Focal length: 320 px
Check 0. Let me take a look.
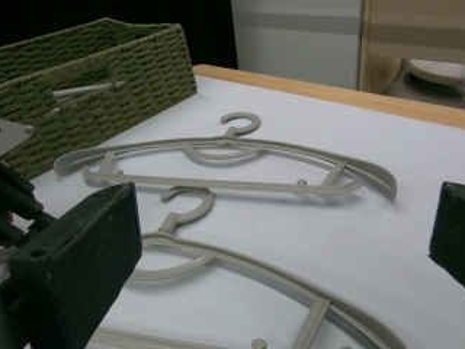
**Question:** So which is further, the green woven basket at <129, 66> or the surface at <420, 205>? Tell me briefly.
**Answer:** The green woven basket at <129, 66>, by depth.

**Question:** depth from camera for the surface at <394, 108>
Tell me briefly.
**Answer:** 17.5 inches from the camera.

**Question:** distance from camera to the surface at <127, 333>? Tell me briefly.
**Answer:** I'd say 9.5 inches.

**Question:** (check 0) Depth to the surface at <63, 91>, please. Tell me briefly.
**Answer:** Looks like 17.3 inches.

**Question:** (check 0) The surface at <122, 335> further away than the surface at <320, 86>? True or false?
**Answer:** False

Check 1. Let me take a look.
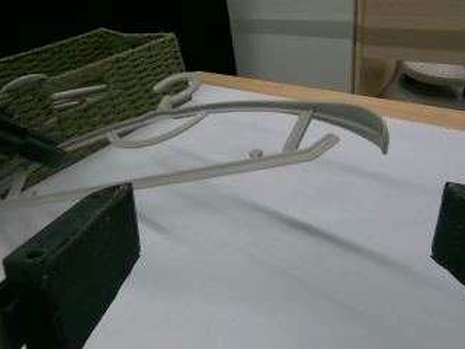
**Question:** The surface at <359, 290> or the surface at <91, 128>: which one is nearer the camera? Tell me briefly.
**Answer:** The surface at <359, 290> is nearer.

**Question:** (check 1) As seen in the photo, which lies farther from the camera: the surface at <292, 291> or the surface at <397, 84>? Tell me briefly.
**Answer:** The more distant is the surface at <397, 84>.

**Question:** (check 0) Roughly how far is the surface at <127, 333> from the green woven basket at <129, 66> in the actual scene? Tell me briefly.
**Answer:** Estimated: 15.1 inches.

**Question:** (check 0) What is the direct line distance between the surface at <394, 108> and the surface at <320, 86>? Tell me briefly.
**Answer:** Estimated: 5.8 inches.

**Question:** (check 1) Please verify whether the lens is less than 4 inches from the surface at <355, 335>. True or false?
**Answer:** False

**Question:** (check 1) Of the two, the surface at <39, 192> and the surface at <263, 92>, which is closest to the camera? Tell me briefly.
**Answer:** The surface at <39, 192> sits closer.

